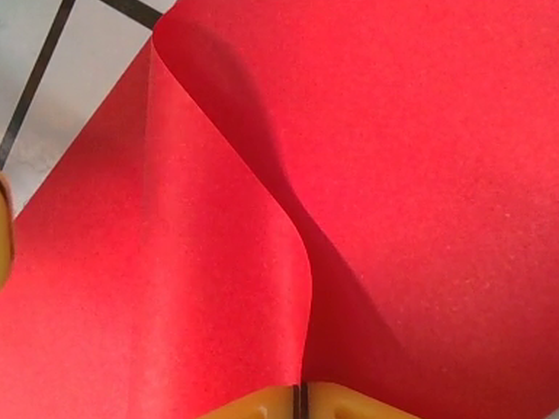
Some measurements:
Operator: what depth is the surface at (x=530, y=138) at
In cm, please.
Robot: Roughly 8.1 centimetres from the viewpoint.
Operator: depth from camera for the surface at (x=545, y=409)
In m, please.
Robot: 0.079 metres, roughly.
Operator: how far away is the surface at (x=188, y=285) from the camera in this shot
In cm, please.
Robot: The camera is 10.2 centimetres from the surface at (x=188, y=285).
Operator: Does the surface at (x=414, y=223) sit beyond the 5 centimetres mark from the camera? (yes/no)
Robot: yes
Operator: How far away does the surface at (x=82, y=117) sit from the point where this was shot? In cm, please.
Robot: Depth: 12.4 centimetres.
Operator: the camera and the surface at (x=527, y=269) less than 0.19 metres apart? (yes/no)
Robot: yes
